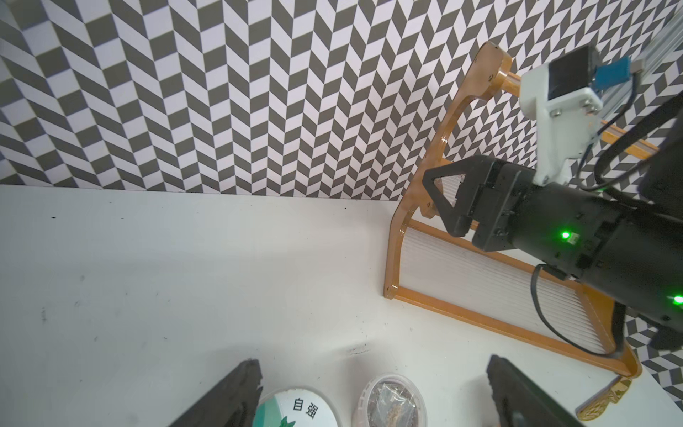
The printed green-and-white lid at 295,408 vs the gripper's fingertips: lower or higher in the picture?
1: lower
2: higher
1
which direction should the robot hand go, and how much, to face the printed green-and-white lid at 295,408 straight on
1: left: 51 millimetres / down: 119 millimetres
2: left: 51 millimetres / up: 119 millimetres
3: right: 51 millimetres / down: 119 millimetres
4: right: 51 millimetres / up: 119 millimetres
1
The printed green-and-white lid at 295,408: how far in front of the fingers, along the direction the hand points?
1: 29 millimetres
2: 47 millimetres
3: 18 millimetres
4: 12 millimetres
2
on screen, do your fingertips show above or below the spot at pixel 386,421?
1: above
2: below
1
